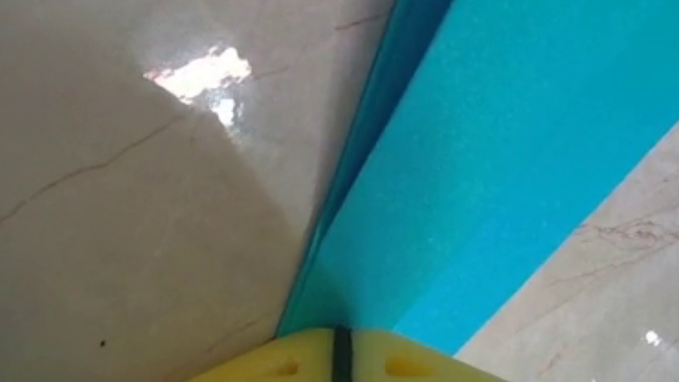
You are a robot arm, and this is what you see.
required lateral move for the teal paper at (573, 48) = right
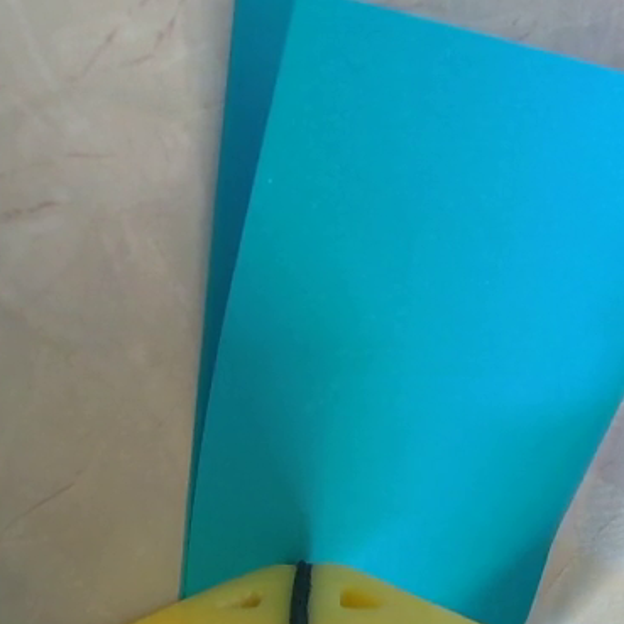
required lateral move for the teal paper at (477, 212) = right
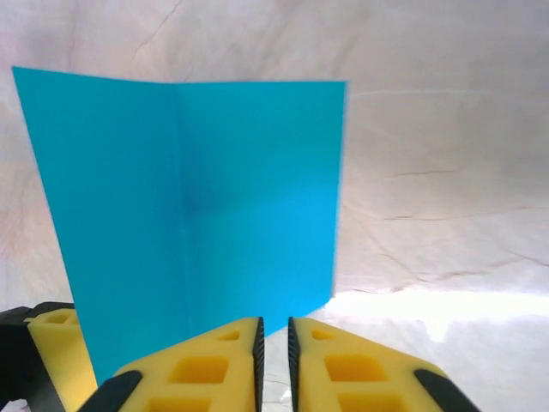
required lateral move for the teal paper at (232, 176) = left
